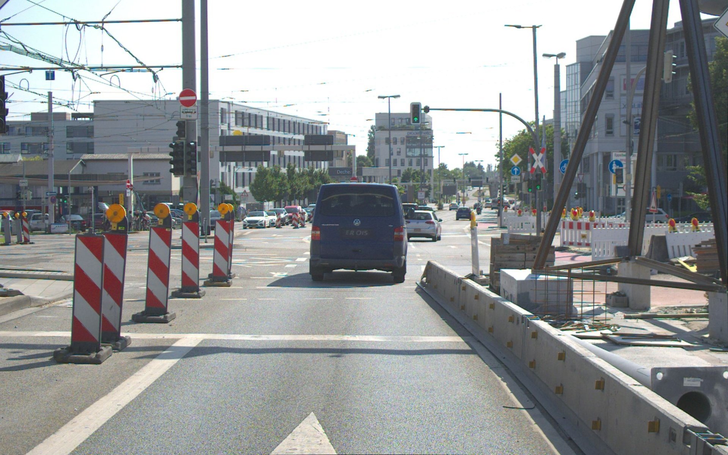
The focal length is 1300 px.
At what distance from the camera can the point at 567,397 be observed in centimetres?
928

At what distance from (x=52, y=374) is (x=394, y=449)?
4.42m

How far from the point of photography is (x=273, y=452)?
794 cm

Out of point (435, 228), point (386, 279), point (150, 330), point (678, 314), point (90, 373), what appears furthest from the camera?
point (435, 228)

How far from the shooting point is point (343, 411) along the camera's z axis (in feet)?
31.3

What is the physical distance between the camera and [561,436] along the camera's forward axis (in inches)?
340

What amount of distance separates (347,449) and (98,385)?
354cm

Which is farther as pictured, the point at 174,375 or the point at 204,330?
the point at 204,330

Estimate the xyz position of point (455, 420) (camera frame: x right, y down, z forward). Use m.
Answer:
(0.67, 1.41, 9.33)

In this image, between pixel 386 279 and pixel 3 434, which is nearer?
pixel 3 434

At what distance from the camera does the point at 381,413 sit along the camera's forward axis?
9.53 m

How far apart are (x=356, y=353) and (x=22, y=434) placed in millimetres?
5222

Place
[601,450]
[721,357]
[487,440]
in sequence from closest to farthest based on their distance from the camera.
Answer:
[601,450]
[487,440]
[721,357]

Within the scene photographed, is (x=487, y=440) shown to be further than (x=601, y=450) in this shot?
Yes

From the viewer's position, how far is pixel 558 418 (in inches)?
365

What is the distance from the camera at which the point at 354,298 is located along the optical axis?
2041 cm

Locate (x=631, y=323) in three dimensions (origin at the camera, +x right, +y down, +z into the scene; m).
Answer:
(3.53, 1.30, 16.94)

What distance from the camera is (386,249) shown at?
2433 cm

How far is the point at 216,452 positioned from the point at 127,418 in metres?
1.45

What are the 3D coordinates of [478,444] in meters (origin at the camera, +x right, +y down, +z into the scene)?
(0.75, 1.41, 8.31)

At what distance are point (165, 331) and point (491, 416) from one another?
674cm

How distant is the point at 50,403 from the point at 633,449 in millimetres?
4725

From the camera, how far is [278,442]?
8.28 metres
